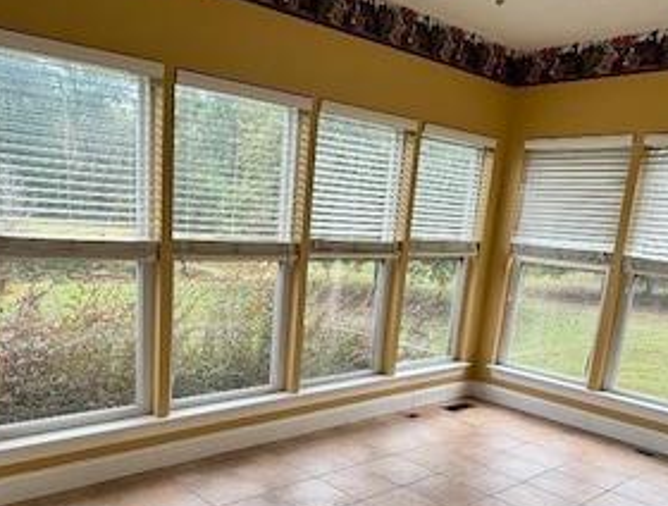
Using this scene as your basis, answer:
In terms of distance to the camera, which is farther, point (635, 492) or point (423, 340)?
point (423, 340)

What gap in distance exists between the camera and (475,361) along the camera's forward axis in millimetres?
5328

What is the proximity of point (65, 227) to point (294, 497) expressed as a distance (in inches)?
66.7

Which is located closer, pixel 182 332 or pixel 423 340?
pixel 182 332

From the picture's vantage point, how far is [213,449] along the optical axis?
357cm

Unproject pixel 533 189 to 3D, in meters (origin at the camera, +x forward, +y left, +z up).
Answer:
(5.06, -1.43, 0.42)

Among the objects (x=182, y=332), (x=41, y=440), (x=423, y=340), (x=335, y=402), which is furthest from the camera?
(x=423, y=340)

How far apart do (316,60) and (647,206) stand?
91.7 inches

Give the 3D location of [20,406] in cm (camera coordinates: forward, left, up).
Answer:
(289, 149, -73)

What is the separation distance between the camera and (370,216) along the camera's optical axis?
435 cm

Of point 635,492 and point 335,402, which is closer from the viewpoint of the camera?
point 635,492

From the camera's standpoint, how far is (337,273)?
4250 millimetres

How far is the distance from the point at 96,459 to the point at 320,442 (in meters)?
1.44

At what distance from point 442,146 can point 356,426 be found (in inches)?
79.4

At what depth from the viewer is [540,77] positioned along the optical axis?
5007mm

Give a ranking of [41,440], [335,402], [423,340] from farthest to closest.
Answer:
[423,340], [335,402], [41,440]

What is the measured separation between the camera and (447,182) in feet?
16.0

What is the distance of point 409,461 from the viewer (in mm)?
3751

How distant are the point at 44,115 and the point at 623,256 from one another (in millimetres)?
3621

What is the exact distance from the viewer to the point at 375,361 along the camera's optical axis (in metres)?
4.64

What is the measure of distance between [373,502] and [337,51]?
2.48 metres

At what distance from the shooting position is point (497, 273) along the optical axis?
17.1ft

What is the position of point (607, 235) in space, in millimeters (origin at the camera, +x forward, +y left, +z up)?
(4640, -1812, 78)
